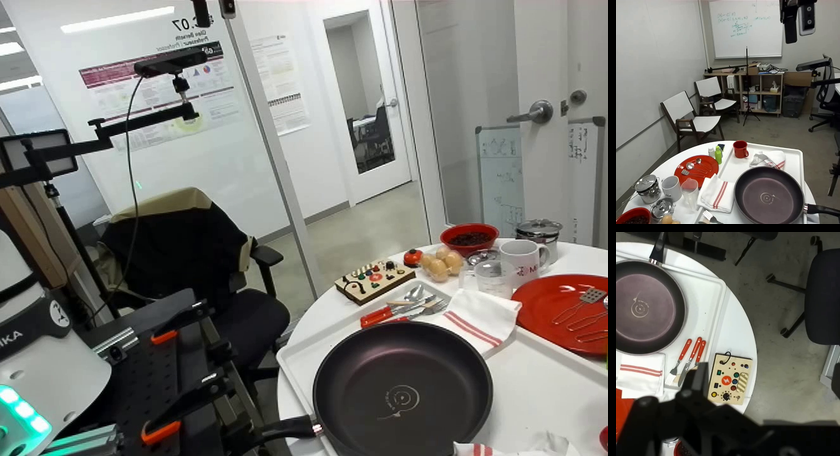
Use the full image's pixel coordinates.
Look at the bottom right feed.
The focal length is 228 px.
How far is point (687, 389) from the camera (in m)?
0.12
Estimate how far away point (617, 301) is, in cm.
75.7
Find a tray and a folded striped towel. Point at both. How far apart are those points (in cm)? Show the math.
Tray: pixel (701, 300), depth: about 81.1 cm
Folded striped towel: pixel (641, 378), depth: about 84.5 cm
Gap in the image plane: about 36.1 cm
Depth gap = 84.5 - 81.1 = 3.4 cm
Total distance = sqrt(gap in the image plane^2 + depth gap^2) = sqrt(36.1^2 + 3.4^2) = 36.3 cm
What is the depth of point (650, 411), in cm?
10.1
